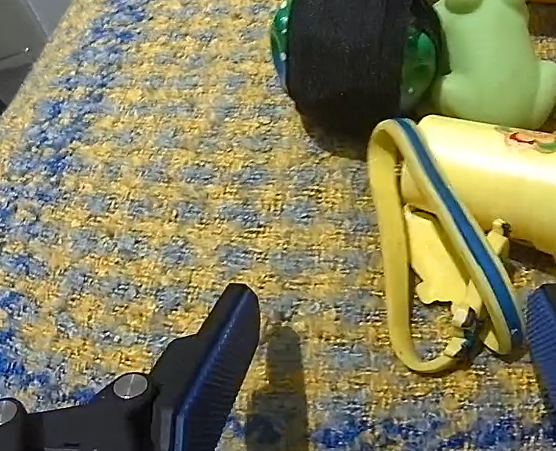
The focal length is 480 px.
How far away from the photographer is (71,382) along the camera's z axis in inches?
6.03

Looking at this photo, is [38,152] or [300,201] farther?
[38,152]

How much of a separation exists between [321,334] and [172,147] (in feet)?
0.319

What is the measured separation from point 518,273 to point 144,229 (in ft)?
0.430

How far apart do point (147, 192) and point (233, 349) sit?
3.89 inches

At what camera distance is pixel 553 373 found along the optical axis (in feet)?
0.281

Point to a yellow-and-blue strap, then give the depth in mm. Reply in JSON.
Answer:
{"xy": [452, 207], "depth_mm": 123}

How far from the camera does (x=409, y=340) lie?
13.5 cm

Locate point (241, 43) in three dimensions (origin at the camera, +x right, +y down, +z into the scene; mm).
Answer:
(-19, -84, 214)

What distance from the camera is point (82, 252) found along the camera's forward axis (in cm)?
17.7

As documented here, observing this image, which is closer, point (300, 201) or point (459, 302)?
point (459, 302)

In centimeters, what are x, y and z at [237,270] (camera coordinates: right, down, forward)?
(-1.4, 1.5, 16.0)

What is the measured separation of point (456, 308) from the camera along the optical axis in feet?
0.423

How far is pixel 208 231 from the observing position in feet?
0.558

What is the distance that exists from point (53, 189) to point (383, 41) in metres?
0.150

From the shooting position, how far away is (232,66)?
0.208 m

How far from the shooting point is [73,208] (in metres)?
0.188

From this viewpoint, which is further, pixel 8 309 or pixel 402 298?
pixel 8 309
